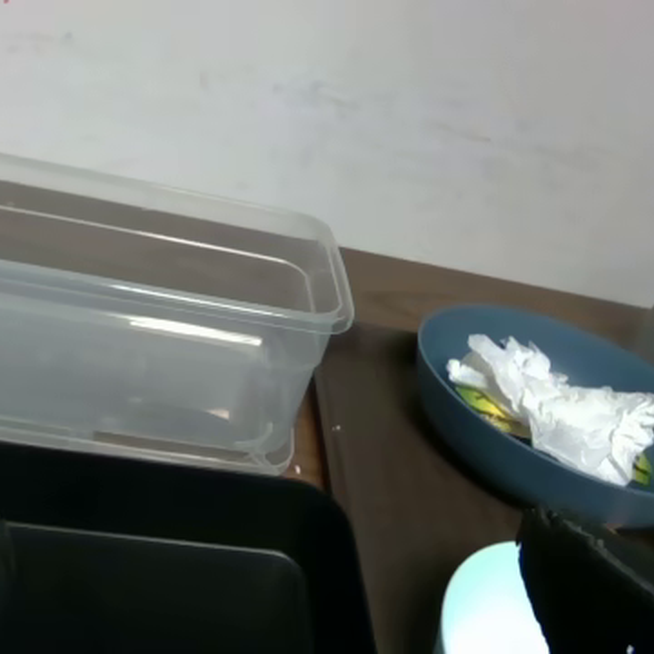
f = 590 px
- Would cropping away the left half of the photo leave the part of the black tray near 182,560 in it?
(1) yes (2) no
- (2)
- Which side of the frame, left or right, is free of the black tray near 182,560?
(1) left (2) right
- (2)
